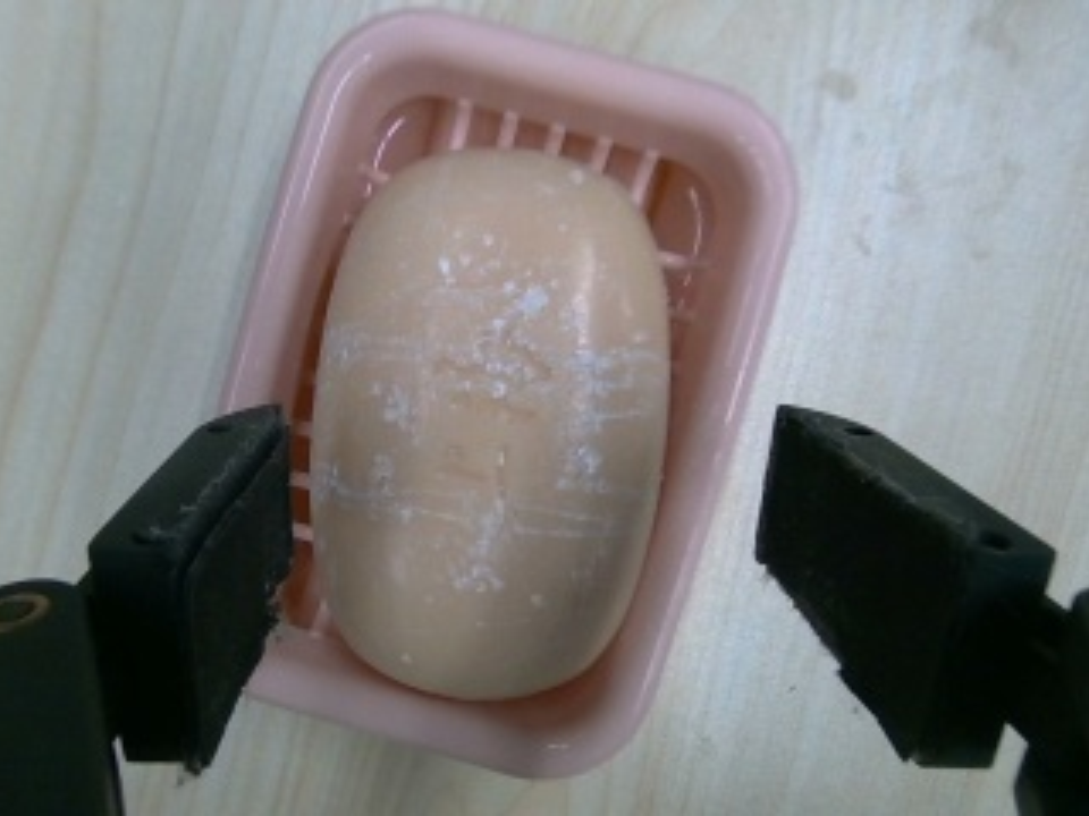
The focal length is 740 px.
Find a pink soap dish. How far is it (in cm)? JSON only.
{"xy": [433, 83], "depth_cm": 13.5}
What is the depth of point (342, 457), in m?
0.116
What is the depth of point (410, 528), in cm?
11.3
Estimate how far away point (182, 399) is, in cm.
15.7
